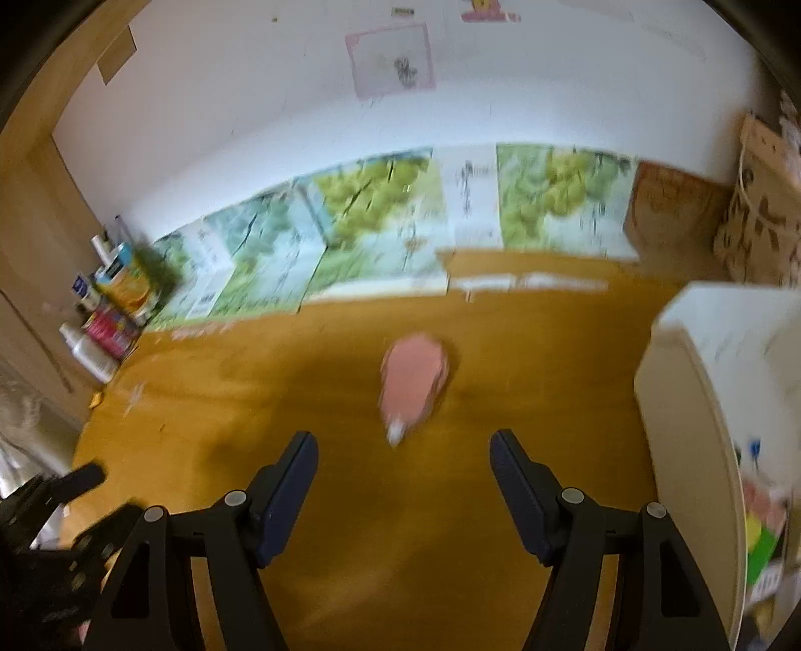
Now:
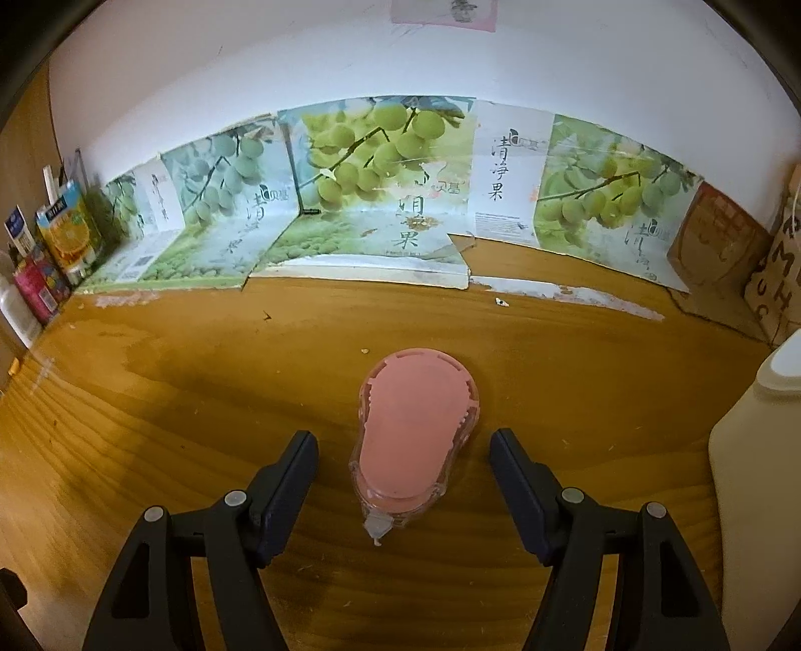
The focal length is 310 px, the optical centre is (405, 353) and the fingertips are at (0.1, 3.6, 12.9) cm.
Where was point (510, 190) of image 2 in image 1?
[477, 206]
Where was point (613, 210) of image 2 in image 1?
[563, 204]
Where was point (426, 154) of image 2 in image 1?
[408, 193]
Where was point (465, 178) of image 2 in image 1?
[442, 204]
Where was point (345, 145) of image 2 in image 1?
[349, 196]
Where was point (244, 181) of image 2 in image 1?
[278, 229]
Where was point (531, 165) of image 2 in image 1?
[488, 185]
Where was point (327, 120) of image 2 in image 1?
[332, 181]
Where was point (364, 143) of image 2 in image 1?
[362, 193]
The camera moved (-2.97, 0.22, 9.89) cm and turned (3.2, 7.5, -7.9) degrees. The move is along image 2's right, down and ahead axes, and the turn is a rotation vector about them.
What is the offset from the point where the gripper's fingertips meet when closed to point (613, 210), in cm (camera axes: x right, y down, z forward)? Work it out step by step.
Match in image 1: (563, 204)
Lens distortion: too large to triangulate
Depth by eye ≈ 20.1 cm
Right of the camera ≈ 17.9 cm
Down from the camera ≈ -12.4 cm
From the fingertips = (right, down, depth) − fingertips = (17.9, -12.4, 20.1) − (0.1, 3.6, 12.9) = (17.8, -16.0, 7.2) cm
Would closing now pinch that exact spot? no
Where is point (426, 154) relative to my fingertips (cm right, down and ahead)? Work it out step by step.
Match in image 1: (408, 193)
Lens distortion: too large to triangulate
Depth by eye ≈ 20.3 cm
Right of the camera ≈ 1.6 cm
Down from the camera ≈ -15.4 cm
From the fingertips = (right, down, depth) − fingertips = (1.6, -15.4, 20.3) − (0.1, 3.6, 12.9) = (1.5, -19.0, 7.4) cm
Would closing now pinch that exact spot? no
